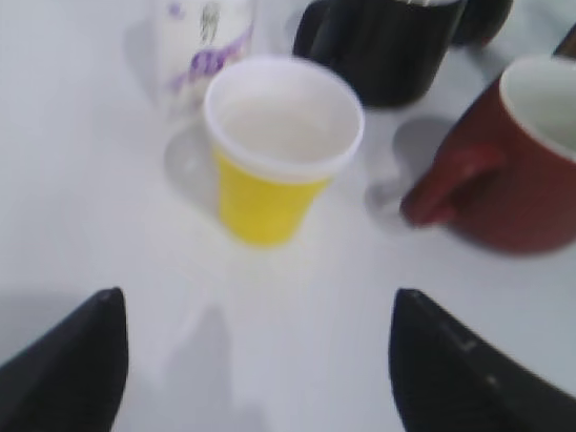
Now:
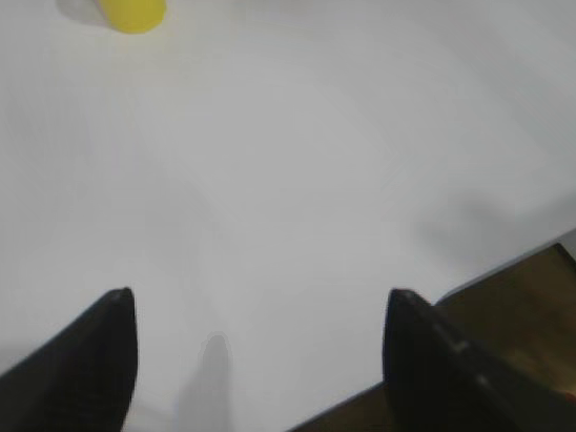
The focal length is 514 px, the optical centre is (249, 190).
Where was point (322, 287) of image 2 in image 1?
out of view
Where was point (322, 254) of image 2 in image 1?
out of view
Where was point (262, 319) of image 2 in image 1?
out of view
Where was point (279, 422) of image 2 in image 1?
out of view
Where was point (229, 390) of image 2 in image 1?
out of view
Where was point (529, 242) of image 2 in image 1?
out of view
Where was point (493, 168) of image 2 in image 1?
out of view
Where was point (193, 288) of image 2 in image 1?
out of view
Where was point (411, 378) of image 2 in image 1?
on the gripper
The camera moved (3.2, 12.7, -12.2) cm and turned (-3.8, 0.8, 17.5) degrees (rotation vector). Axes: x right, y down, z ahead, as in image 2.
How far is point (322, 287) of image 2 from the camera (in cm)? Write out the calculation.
In image 1: out of view, so can't triangulate
Estimated depth ≈ 28.3 cm
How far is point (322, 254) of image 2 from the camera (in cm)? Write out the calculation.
In image 1: out of view, so can't triangulate
Estimated depth ≈ 29.2 cm
